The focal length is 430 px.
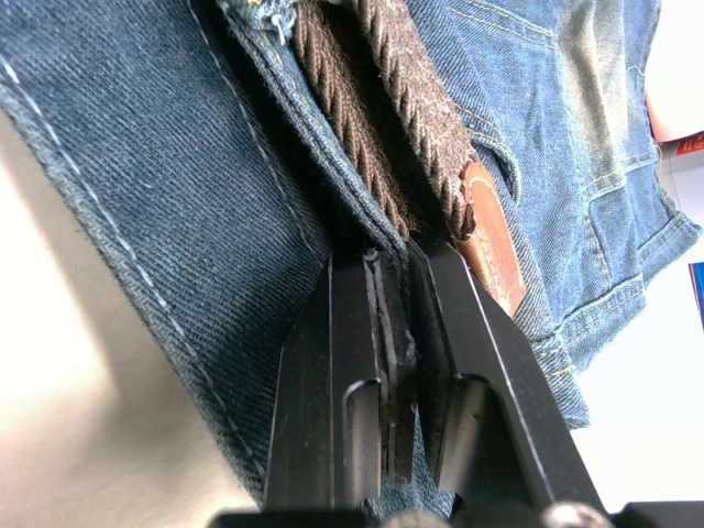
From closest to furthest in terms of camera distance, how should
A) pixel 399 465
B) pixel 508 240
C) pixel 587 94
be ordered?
pixel 399 465 → pixel 508 240 → pixel 587 94

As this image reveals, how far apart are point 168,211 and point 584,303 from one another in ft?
0.760

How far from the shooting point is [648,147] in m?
0.363

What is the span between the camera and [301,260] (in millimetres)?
97

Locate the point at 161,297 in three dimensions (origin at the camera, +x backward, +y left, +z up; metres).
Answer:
(-0.079, 0.035, -0.007)

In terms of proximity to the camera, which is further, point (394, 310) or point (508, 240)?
point (508, 240)

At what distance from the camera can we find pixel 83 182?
7.4 cm

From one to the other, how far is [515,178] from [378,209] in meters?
0.086

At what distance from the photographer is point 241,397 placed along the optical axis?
84 millimetres

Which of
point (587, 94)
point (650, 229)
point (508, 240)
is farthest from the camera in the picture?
point (650, 229)

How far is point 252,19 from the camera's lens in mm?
78

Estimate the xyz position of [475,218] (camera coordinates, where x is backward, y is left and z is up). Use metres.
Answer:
(-0.098, -0.028, 0.009)

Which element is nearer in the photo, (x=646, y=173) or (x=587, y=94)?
(x=587, y=94)

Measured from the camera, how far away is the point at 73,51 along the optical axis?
7.5cm

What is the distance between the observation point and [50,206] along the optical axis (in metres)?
0.078

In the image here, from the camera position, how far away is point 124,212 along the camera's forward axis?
3.05 inches

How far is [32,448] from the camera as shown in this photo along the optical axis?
0.073 meters

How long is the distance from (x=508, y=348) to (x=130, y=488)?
74 mm

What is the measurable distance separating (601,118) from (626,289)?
10.8 cm

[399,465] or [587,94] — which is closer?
[399,465]

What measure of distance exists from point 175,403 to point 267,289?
0.029 meters

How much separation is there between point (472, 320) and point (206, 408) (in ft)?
0.171

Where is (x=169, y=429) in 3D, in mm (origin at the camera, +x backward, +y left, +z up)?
(-86, 36, -34)
